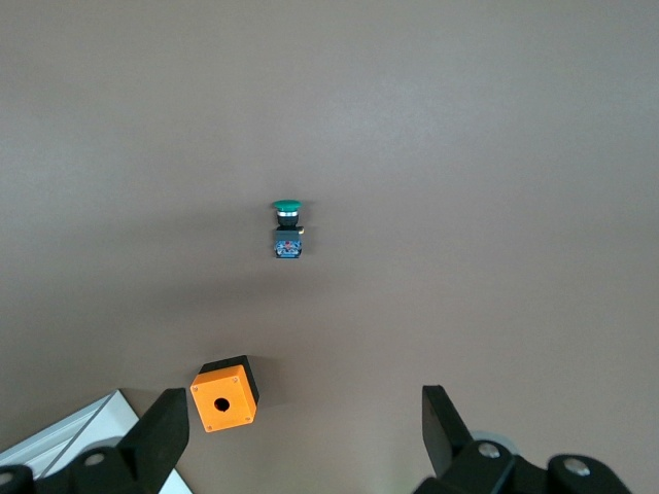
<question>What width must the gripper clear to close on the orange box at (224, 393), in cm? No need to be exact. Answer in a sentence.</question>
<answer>To fit around the orange box at (224, 393), the fingers should spread 9 centimeters.</answer>
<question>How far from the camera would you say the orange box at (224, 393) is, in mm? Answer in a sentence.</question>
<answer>Looking through the camera, the orange box at (224, 393) is about 564 millimeters away.</answer>
